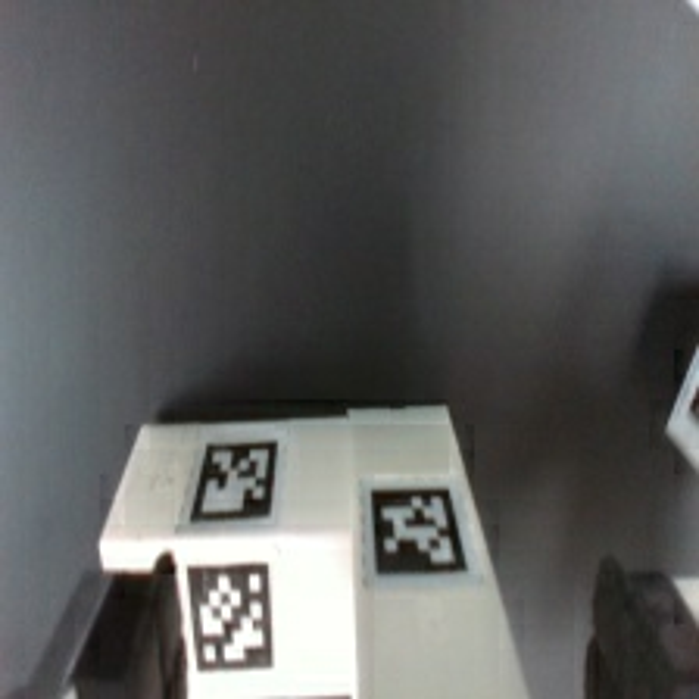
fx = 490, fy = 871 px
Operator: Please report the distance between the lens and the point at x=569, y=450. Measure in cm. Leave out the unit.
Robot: 15.7
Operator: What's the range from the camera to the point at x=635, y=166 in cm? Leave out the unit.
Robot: 13.9
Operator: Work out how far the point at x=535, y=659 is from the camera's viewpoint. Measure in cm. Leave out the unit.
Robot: 17.2
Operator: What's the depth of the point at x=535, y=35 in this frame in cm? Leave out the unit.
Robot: 13.1
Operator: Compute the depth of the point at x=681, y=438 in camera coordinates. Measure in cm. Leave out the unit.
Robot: 15.0
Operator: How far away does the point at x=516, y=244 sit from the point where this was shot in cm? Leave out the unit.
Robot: 14.3
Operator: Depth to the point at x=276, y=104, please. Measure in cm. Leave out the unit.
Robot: 13.2
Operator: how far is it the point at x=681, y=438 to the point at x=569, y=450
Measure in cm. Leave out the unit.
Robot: 3.2
